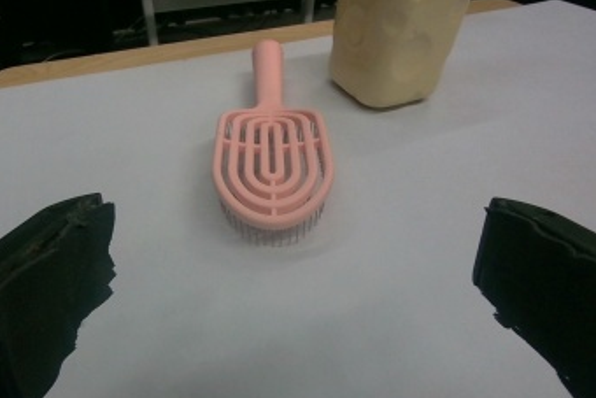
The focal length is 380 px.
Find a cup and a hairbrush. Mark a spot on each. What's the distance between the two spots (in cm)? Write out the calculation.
Cup: at (397, 39), depth: about 29.1 cm
Hairbrush: at (270, 162), depth: about 24.1 cm
Offset across the image: about 14.0 cm
Depth offset = 29.1 - 24.1 = 5.0 cm
Straight-line distance = sqrt(offset across the image^2 + depth offset^2) = sqrt(14.0^2 + 5.0^2) = 14.9 cm
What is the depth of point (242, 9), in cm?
184.2
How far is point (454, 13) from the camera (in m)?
0.295
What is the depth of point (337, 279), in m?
0.211
